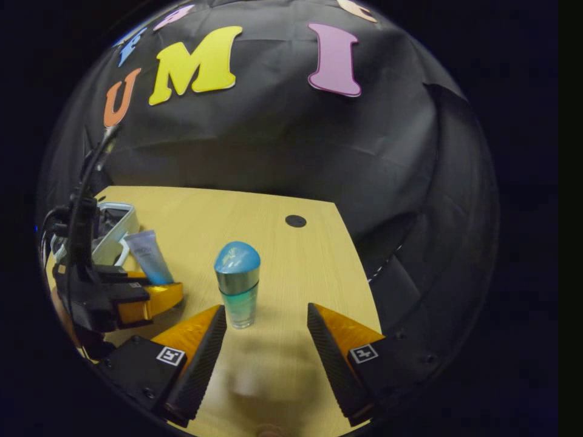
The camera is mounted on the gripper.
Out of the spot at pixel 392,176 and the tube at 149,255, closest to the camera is the tube at 149,255.
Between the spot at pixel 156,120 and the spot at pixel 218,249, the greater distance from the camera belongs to the spot at pixel 156,120.
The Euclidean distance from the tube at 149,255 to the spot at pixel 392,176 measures 69.6 cm.
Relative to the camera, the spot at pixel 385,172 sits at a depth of 57.9 cm.
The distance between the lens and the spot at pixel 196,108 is 44.6 cm.
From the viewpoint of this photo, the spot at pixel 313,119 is 48.5 cm away.
